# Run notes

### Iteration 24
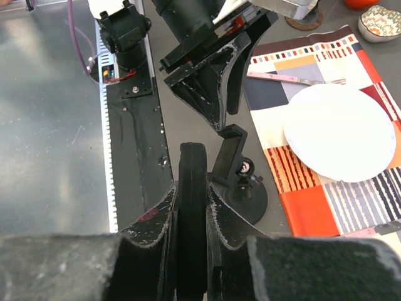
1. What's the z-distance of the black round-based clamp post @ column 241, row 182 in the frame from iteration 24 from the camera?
31.3 centimeters
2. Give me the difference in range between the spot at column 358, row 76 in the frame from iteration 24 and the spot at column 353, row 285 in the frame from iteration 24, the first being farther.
51.6 centimeters

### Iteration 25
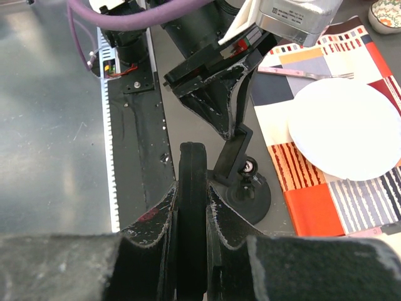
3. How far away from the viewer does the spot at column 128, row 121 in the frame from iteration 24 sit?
52.6 centimeters
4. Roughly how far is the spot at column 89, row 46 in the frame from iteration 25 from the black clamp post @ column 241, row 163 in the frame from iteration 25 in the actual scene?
51.7 centimeters
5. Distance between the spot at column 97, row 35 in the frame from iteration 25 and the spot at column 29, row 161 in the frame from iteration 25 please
34.0 centimeters
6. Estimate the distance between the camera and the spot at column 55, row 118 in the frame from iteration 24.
53.4 centimeters
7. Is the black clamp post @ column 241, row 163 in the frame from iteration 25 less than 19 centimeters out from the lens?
Nope
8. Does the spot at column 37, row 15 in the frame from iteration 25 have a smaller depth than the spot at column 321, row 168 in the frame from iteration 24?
Nope
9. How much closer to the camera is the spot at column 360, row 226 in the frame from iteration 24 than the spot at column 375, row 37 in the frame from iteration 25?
12.2 centimeters
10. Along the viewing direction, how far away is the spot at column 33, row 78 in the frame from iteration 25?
56.5 centimeters
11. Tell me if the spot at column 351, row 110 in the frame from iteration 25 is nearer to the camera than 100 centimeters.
Yep
